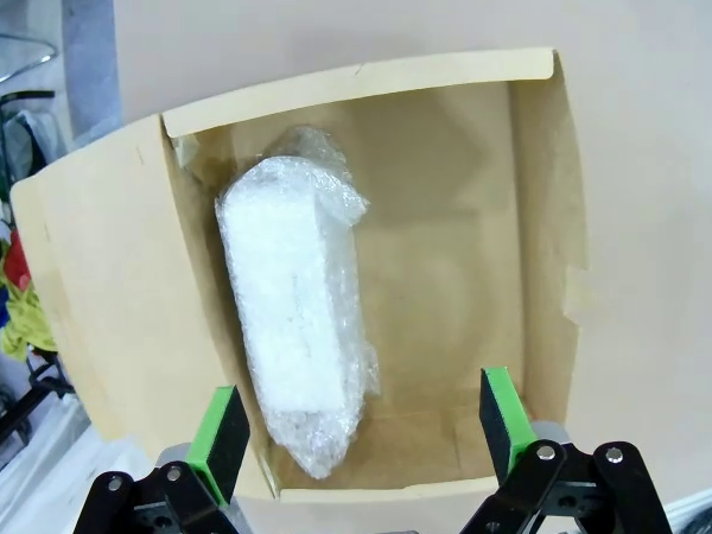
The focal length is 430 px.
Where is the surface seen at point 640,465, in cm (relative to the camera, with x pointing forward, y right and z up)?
(8.0, 6.8, -4.8)

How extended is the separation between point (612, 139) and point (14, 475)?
1.803 meters

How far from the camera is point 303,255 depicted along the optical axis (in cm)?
20.4

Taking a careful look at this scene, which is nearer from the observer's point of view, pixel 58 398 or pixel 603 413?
pixel 603 413

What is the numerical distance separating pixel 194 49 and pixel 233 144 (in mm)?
74

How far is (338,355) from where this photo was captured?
22.4cm

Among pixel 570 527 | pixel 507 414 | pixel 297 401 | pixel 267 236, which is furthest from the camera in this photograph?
pixel 570 527

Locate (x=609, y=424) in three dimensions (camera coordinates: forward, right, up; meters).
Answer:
(0.316, 0.222, -0.138)

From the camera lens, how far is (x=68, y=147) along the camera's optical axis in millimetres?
1172

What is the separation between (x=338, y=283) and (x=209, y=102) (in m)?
0.111

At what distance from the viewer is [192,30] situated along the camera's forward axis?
0.245m

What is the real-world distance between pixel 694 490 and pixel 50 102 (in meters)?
1.825

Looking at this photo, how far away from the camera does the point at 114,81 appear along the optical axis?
1102 mm

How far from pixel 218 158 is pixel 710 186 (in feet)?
1.145

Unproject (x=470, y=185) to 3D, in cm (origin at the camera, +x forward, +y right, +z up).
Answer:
(26.2, 7.2, 5.1)

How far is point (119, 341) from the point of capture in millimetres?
249

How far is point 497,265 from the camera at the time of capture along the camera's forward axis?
27.7cm

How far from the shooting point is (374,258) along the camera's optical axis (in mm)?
283

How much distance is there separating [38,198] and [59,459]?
144.9 cm

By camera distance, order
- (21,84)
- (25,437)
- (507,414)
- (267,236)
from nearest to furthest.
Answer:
(507,414)
(267,236)
(21,84)
(25,437)

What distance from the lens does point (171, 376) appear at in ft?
0.784

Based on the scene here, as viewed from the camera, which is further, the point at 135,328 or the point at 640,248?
the point at 640,248

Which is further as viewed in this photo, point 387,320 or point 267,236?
point 387,320
